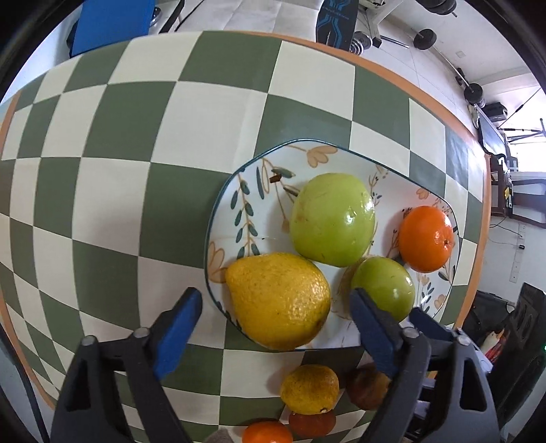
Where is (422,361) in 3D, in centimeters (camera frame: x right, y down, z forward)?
(5.5, 4.8, 5.2)

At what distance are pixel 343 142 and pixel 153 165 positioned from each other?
0.16 meters

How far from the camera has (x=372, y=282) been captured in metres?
0.14

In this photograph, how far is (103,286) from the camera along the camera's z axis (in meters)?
0.14

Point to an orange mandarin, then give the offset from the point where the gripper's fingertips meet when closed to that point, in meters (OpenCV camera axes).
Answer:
[426, 238], offset (0.126, -0.029, 0.009)

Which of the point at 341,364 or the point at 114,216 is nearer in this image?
the point at 114,216

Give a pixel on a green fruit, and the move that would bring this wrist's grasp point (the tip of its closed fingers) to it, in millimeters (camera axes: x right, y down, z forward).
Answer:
(383, 290), offset (83, 10, 8)

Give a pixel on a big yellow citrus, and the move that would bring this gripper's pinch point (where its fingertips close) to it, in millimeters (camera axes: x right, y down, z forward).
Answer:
(278, 300), offset (2, 2, -24)

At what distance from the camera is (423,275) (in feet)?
0.65

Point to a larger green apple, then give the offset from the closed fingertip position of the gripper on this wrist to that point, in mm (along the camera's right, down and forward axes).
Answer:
(332, 218), offset (32, -42, -20)

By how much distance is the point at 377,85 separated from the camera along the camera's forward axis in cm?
16.7

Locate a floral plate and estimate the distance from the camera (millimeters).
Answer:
(259, 218), 149 millimeters

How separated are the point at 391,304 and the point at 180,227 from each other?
0.17 metres

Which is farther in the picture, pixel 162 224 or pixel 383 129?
pixel 383 129

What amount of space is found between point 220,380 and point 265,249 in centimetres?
15.0

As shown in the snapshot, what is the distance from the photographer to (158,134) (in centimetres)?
13.6

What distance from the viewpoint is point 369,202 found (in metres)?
0.12

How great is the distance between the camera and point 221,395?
0.17m

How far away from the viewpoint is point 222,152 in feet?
0.49

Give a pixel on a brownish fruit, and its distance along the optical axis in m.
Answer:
(367, 388), 0.162 m

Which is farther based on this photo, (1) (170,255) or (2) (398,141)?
(2) (398,141)

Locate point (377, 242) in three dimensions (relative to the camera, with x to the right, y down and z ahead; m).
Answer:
(0.095, 0.010, 0.177)
